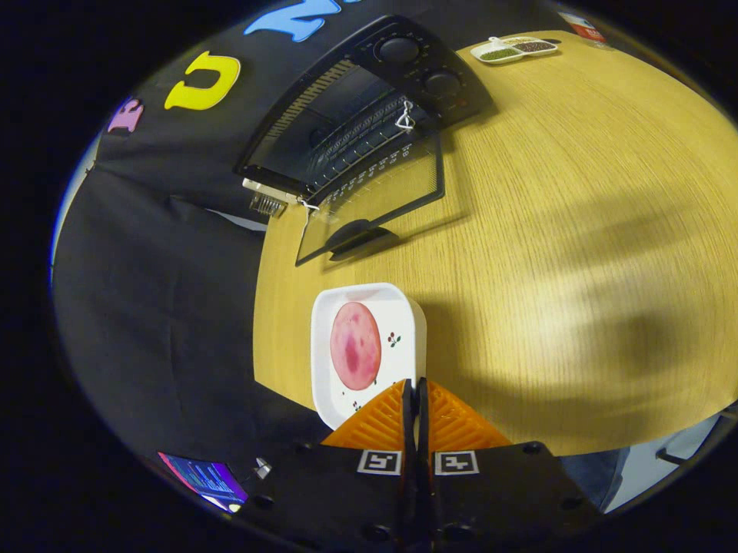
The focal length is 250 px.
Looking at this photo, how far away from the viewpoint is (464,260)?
0.197 m

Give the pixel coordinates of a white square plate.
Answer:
(400, 314)

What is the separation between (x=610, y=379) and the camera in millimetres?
86

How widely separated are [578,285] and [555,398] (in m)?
0.095

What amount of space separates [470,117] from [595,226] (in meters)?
0.213

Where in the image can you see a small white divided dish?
[514, 49]

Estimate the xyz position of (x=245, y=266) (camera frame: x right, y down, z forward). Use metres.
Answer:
(-0.425, -0.040, 0.765)

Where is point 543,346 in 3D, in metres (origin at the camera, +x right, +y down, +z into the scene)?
(0.117, 0.056, 0.133)

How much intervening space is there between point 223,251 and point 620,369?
933mm

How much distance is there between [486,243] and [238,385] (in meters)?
0.791

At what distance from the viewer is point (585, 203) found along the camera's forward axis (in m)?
0.122

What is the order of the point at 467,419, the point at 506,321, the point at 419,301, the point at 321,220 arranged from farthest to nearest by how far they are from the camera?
1. the point at 321,220
2. the point at 419,301
3. the point at 506,321
4. the point at 467,419

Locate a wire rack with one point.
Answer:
[354,142]

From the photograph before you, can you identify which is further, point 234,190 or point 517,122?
point 234,190

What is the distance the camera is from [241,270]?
0.752m

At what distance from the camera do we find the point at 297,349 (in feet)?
1.284

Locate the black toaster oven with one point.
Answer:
(417, 74)

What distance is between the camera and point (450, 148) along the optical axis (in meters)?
0.235

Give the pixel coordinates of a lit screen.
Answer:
(204,477)

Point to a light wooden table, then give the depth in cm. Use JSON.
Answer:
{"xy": [577, 230], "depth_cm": 12.7}

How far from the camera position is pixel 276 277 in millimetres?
529

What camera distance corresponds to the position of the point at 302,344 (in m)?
0.382

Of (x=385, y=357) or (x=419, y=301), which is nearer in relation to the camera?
(x=385, y=357)
